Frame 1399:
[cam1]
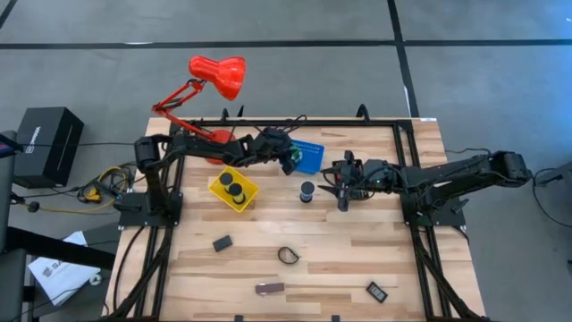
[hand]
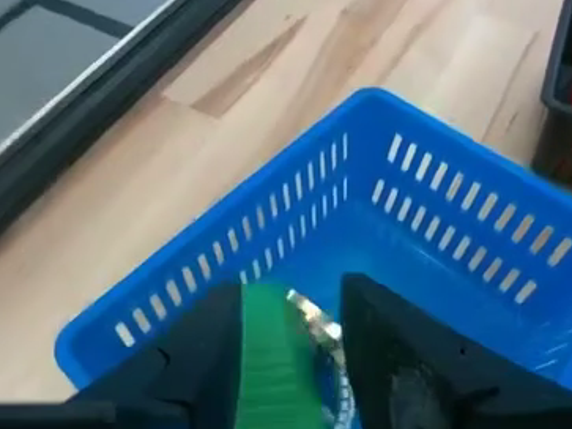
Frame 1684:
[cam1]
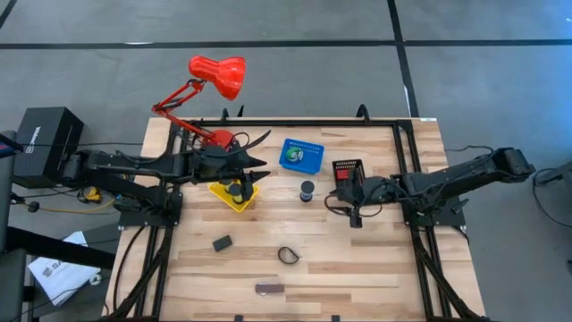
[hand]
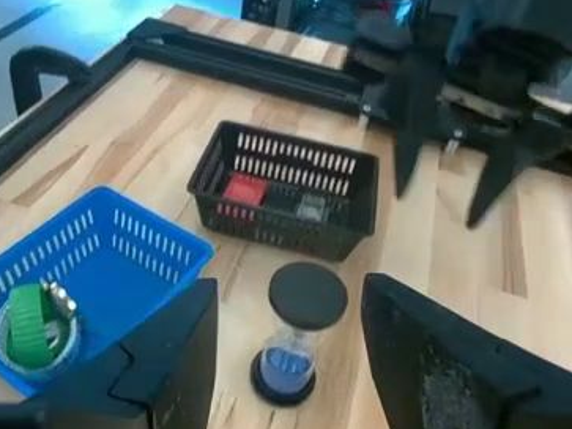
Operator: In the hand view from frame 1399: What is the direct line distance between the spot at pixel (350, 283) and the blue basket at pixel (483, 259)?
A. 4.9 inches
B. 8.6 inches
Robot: A
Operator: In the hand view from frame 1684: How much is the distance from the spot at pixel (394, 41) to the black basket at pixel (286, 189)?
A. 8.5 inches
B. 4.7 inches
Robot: A
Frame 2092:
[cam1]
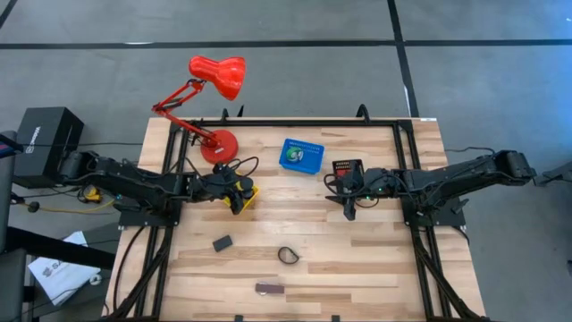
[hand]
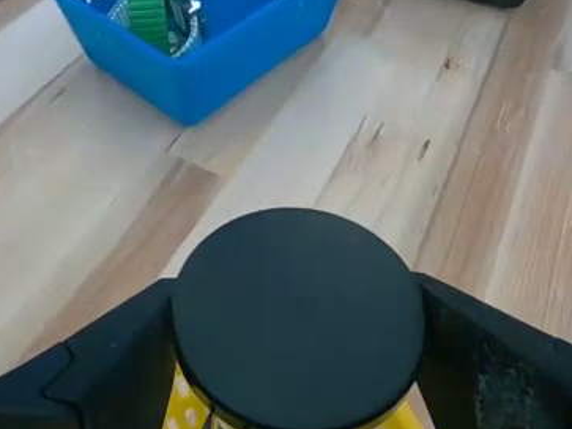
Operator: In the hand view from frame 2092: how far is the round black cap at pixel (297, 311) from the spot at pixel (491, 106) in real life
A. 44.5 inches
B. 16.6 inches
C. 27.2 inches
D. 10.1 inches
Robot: D
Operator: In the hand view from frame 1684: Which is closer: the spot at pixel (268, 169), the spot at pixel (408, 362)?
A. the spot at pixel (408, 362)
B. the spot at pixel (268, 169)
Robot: A
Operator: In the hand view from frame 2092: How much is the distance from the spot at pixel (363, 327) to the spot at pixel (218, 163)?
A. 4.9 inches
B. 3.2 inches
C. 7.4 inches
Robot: C
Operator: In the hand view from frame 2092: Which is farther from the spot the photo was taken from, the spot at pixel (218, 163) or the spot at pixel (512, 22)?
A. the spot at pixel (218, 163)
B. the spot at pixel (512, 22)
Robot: B
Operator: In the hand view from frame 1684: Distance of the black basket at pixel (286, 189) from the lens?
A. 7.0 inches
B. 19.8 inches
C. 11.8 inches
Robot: B
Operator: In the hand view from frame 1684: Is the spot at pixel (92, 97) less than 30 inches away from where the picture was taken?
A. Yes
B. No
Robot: A
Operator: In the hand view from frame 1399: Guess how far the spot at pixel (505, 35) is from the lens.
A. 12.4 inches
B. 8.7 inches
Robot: A
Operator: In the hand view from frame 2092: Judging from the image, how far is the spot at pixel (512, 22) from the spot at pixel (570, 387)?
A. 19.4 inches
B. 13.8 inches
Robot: B
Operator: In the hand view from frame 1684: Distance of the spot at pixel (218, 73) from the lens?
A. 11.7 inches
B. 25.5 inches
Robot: B
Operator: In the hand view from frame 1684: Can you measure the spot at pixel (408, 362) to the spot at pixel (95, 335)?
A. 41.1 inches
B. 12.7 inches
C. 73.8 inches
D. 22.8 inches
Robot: B
